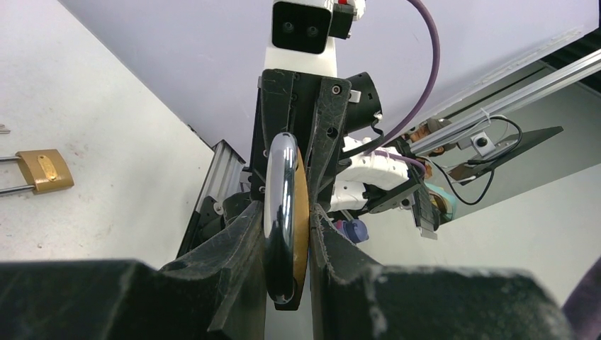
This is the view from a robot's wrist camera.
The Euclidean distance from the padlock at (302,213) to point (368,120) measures 22.3 cm.
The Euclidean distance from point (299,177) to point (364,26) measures 65.3 cm.
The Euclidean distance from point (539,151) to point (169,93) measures 298.0 cm.
